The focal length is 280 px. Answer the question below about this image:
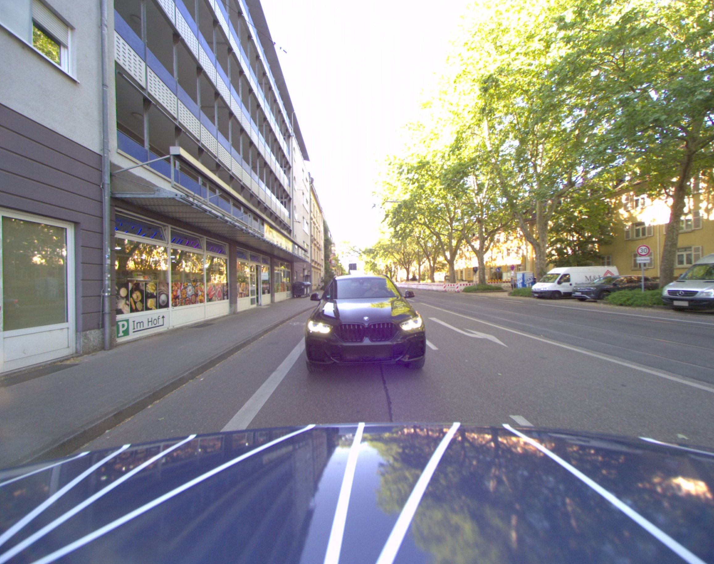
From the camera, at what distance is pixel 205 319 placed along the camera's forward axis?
393 inches

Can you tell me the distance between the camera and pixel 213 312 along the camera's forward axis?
10.6m

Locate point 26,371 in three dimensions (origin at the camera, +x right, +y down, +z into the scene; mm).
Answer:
(-5183, 1403, 4512)

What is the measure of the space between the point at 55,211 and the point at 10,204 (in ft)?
2.17

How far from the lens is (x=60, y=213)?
4.94m

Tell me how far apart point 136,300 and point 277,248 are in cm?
764

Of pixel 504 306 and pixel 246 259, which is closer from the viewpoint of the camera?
pixel 246 259

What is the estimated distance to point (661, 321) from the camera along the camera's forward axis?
964 centimetres

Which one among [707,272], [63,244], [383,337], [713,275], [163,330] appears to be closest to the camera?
[383,337]

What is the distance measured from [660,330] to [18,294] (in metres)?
14.6

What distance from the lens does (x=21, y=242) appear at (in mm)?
4510

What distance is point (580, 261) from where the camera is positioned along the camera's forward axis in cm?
2920

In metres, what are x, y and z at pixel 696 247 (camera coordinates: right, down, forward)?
(27.33, -2.76, 22.08)

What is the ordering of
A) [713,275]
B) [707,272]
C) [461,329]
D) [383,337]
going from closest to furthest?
[383,337]
[461,329]
[713,275]
[707,272]

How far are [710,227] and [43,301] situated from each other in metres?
36.9

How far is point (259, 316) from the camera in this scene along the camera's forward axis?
12.4 m

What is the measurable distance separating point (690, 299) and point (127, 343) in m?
19.3

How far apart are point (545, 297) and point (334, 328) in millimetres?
21615

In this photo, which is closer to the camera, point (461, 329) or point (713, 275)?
point (461, 329)

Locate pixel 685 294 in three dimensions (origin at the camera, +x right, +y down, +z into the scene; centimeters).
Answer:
(1358, 51, 1137)

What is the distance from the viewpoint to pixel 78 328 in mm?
5244

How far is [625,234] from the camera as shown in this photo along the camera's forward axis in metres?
28.1

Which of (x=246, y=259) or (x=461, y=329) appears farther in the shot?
(x=246, y=259)
